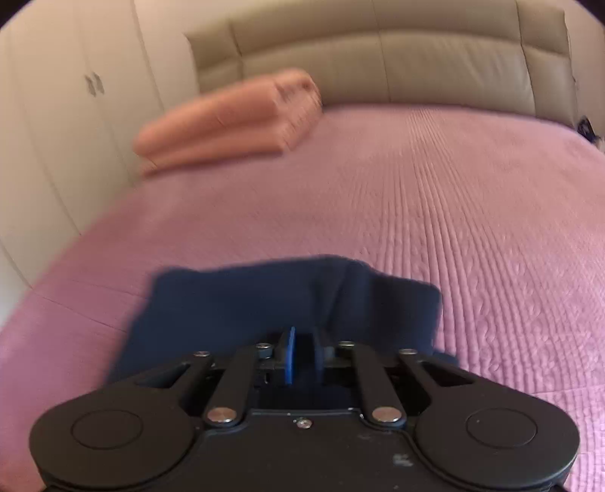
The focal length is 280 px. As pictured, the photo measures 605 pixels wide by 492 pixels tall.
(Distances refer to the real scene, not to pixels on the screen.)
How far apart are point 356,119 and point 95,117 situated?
1.547 m

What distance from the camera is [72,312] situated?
40.6 cm

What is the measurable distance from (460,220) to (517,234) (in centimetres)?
9.7

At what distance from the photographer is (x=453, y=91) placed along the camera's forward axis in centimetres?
91.0

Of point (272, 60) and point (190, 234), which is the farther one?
point (272, 60)

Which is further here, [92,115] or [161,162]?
[92,115]

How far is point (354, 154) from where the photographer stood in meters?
0.673

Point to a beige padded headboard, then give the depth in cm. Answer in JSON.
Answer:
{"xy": [377, 64], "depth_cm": 95.4}

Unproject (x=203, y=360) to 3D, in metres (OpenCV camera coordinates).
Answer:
(-0.033, 0.031, 0.082)

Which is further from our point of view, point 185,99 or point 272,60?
point 185,99

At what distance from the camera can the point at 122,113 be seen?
4.521 feet

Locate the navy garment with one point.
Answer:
(265, 298)

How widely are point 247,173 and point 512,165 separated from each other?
26.90 inches

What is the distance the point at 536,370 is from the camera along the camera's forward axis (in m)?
0.190

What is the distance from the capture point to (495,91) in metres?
0.846

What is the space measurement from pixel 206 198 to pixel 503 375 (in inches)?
26.28

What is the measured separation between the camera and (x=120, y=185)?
1.464 meters

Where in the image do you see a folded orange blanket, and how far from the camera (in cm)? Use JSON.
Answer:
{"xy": [234, 114], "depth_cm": 72.6}

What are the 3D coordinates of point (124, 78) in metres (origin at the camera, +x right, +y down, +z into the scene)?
(-1.251, -1.268, 1.296)

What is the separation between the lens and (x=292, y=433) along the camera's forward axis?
0.053m

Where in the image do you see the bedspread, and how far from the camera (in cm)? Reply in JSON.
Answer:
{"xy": [416, 212], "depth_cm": 42.5}
